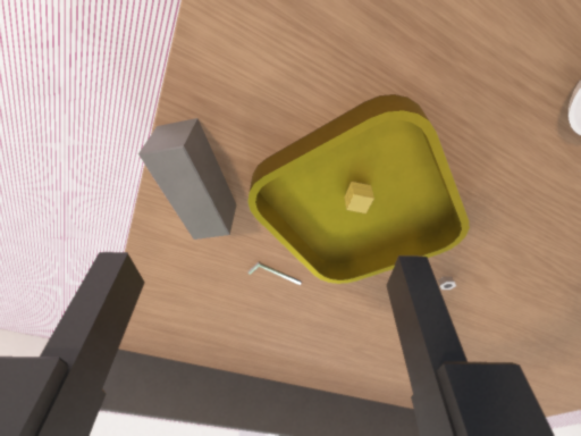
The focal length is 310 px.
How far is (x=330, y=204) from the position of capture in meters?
0.34

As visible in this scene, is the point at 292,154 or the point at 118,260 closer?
the point at 118,260

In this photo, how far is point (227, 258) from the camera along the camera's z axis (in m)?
0.42

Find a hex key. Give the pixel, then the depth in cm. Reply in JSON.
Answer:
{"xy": [274, 270], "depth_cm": 43.1}

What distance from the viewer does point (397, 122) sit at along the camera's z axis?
10.68 inches

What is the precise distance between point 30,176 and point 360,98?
134.7cm

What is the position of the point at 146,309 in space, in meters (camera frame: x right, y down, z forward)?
(-0.247, 0.157, 0.526)

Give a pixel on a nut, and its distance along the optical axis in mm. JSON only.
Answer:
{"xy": [446, 283], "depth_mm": 431}

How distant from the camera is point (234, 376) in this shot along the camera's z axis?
2.375ft

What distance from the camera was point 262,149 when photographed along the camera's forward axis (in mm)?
298

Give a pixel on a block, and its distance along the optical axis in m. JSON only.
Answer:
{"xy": [190, 177], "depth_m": 0.263}

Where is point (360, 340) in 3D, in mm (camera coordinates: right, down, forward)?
(135, 235, 589)

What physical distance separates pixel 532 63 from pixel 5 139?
1.40 metres

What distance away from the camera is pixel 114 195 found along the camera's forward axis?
1.19 meters

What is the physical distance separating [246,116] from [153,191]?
144mm

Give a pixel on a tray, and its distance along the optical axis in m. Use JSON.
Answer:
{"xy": [373, 161], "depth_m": 0.301}

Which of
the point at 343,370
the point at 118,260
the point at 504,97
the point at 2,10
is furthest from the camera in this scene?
the point at 2,10

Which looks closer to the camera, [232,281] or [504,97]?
[504,97]

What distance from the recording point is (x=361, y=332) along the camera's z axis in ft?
1.86

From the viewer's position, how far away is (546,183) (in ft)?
1.04

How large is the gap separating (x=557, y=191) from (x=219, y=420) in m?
0.71

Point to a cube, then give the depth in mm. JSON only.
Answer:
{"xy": [359, 196], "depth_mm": 305}
